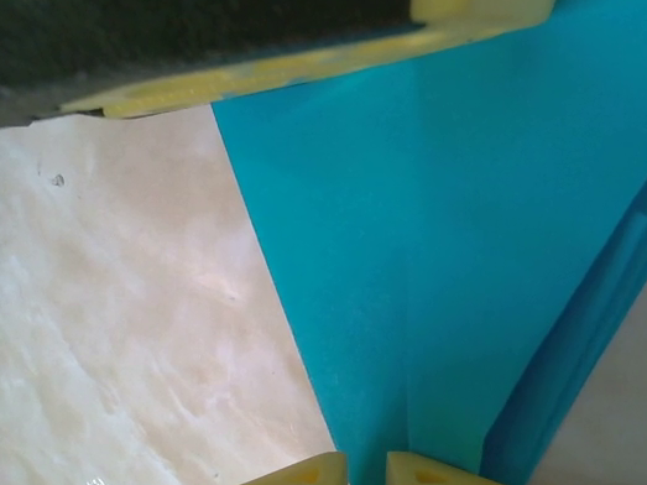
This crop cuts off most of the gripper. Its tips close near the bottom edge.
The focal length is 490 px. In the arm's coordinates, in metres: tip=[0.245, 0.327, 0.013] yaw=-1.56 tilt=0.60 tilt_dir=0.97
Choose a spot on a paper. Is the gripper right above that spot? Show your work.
Paper: pixel (464, 238)
Spot straight below the gripper: (378, 466)
Error right in the picture: about 0.016 m
Error up in the picture: about 0.045 m
Picture right, in the arm's axes = (cos(yaw), sin(yaw)) = (cos(-1.56), sin(-1.56)) = (0.011, -1.000)
Picture up, in the arm's axes = (-sin(yaw), cos(yaw)) = (1.000, 0.011)
Move = error right * picture right + error up * picture up = 0.016 * (0.011, -1.000) + 0.045 * (1.000, 0.011) = (0.045, -0.016) m
Target = tip + move = (0.245, 0.327) + (0.045, -0.016) = (0.290, 0.311) m
Distance to move = sqrt(0.045^2 + (-0.016)^2) = 0.048 m
Lined up (within 0.02 m)? 0.048 >= 0.02, so no
